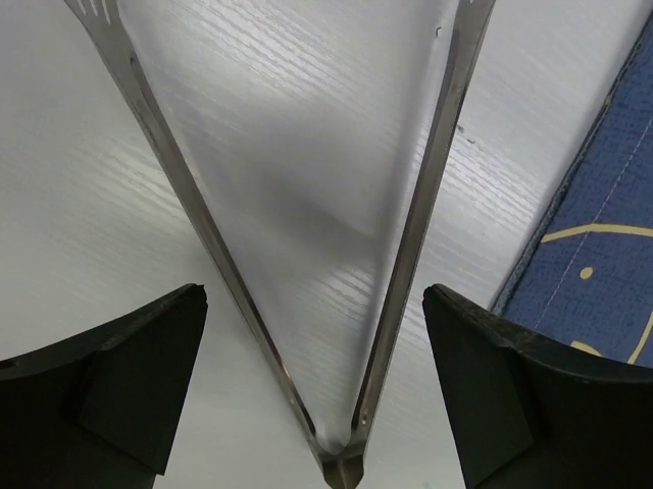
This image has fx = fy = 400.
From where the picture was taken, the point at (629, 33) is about 15.7 cm away.
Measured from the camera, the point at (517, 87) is 16.1 cm away.
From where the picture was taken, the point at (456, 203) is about 17.4 cm away.
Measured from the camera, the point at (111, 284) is 17.2 cm away.
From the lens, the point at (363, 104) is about 15.8 cm away.
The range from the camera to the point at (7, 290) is 16.9 cm.
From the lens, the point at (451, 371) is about 12.1 cm away.
